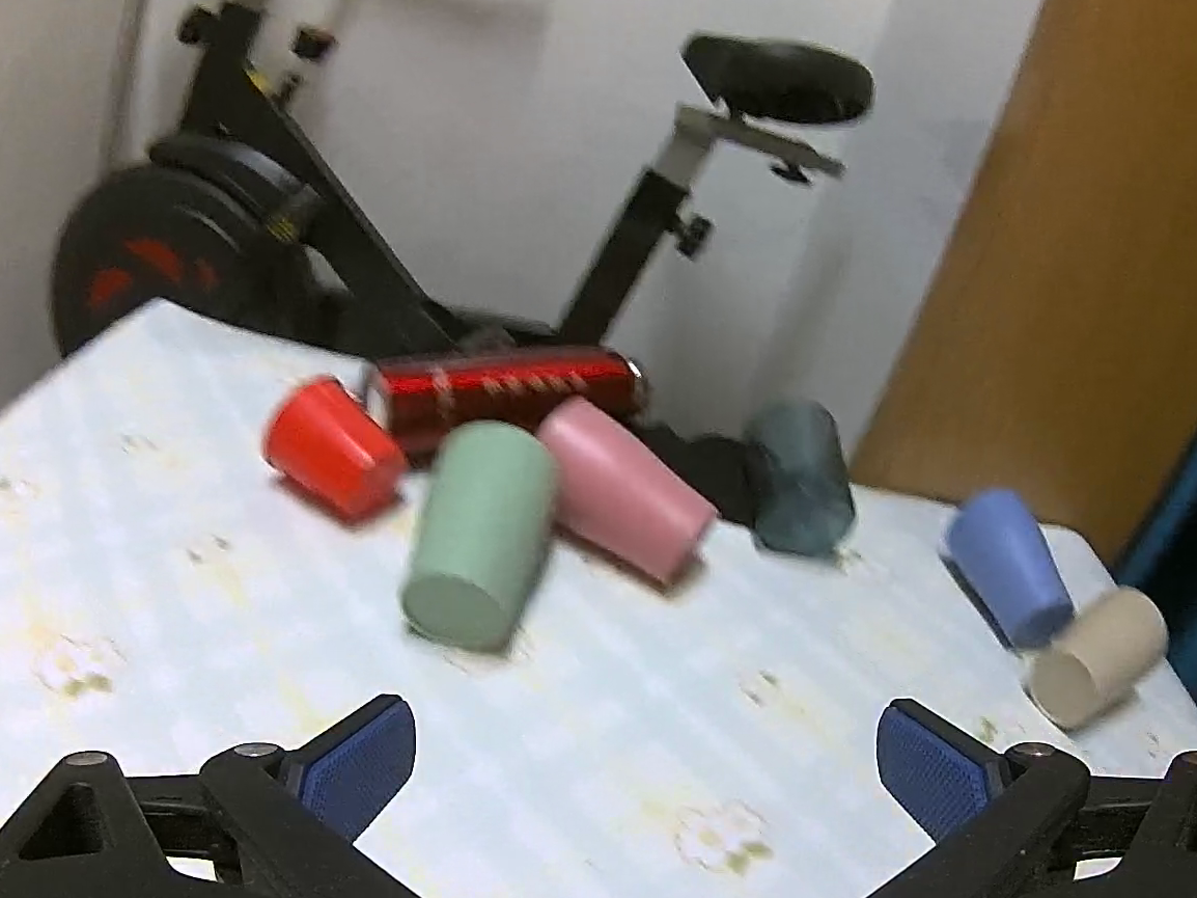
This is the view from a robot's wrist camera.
Q1. Were the pink cup @ (625, 501) swapped with the red cup @ (326, 441), would the pink cup @ (625, 501) move toward the right side of the frame?
A1. no

Q2. If the red cup @ (326, 441) were pushed straight toward the pink cup @ (625, 501), which way would it move from the camera's view, right or left?
A2. right

